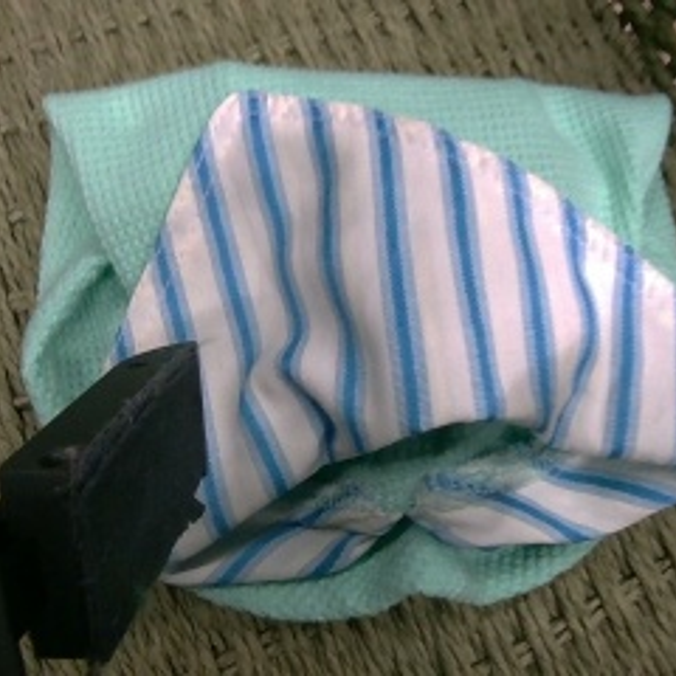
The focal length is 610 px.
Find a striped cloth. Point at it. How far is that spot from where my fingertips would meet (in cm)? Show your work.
Where the fingertips would meet: pixel (443, 378), depth ≈ 11.4 cm
Striped cloth: pixel (401, 297), depth ≈ 12.4 cm
Ahead = object depth - fingertip depth = 12.4 - 11.4 = 1.0 cm
Right of the fingertips ≈ -0.8 cm
Down from the fingertips ≈ -1.6 cm
Straight-line distance = sqrt(ahead^2 + right^2 + down^2) = sqrt(1.0^2 + (-0.8)^2 + (-1.6)^2) = 2.0 cm
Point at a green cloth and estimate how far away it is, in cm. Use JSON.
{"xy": [584, 136], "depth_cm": 15.4}
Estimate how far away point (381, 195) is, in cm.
12.6
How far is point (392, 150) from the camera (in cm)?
12.7
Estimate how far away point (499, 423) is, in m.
0.134
